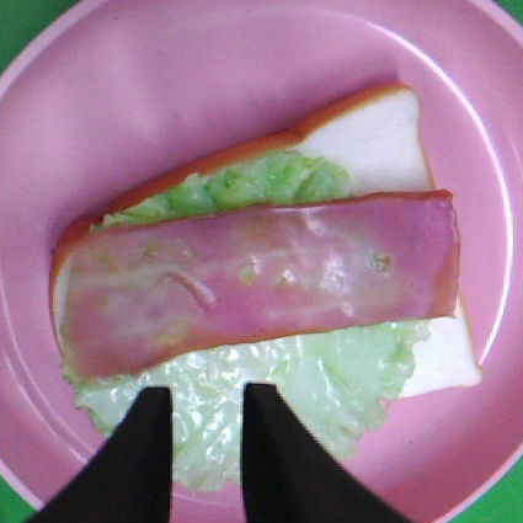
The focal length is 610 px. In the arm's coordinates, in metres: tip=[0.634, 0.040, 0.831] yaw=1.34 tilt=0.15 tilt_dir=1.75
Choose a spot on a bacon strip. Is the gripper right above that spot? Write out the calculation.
Bacon strip: at (262, 283)
Spot straight below the gripper: (170, 308)
Offset right in the image ≈ 0.028 m
Offset up in the image ≈ 0.008 m
Image right, in the arm's axes = (cos(yaw), sin(yaw)) = (cos(1.34), sin(1.34)) = (0.229, 0.973)
Image up, in the arm's axes = (-sin(yaw), cos(yaw)) = (-0.973, 0.229)
Move = offset right · image right + offset up · image up = 0.028 · (0.229, 0.973) + 0.008 · (-0.973, 0.229) = (-0.001, 0.029) m
Goal = tip + move = (0.634, 0.040) + (-0.001, 0.029) = (0.633, 0.069) m
Distance to move = √((-0.001)² + 0.029²) = 0.029 m
Lined up (within 0.02 m)? 0.029 ≥ 0.02, so no
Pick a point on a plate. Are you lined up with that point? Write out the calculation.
Plate: at (183, 86)
Spot straight below the gripper: (170, 308)
Offset right in the image ≈ 0.006 m
Offset up in the image ≈ 0.064 m
Image right, in the arm's axes = (cos(yaw), sin(yaw)) = (cos(1.34), sin(1.34)) = (0.229, 0.973)
Image up, in the arm's axes = (-sin(yaw), cos(yaw)) = (-0.973, 0.229)
Move = offset right · image right + offset up · image up = 0.006 · (0.229, 0.973) + 0.064 · (-0.973, 0.229) = (-0.061, 0.020) m
Goal = tip + move = (0.634, 0.040) + (-0.061, 0.020) = (0.573, 0.060) m
Distance to move = √((-0.061)² + 0.020²) = 0.064 m
Lined up (within 0.02 m)? 0.064 ≥ 0.02, so no
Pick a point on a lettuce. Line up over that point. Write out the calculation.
Lettuce: at (305, 375)
Spot straight below the gripper: (170, 308)
Offset right in the image ≈ 0.044 m
Offset up in the image ≈ -0.026 m
Image right, in the arm's axes = (cos(yaw), sin(yaw)) = (cos(1.34), sin(1.34)) = (0.229, 0.973)
Image up, in the arm's axes = (-sin(yaw), cos(yaw)) = (-0.973, 0.229)
Move = offset right · image right + offset up · image up = 0.044 · (0.229, 0.973) + (-0.026) · (-0.973, 0.229) = (0.035, 0.037) m
Goal = tip + move = (0.634, 0.040) + (0.035, 0.037) = (0.669, 0.077) m
Distance to move = √(0.035² + 0.037²) = 0.051 m
Lined up before moving (within 0.02 m)? 0.051 ≥ 0.02, so no
